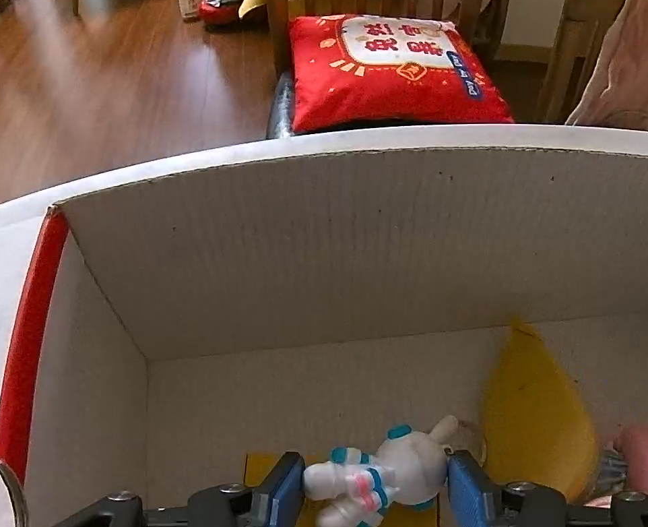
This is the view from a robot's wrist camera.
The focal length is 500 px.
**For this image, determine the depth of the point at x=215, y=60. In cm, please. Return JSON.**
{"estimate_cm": 190.6}

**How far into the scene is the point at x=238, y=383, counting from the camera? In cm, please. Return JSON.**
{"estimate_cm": 21.7}

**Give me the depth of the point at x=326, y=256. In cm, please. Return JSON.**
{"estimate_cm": 18.3}

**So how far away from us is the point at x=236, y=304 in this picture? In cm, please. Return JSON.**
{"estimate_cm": 19.8}

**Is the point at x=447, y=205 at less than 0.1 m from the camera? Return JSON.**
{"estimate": false}

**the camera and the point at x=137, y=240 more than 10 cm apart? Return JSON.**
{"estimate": true}

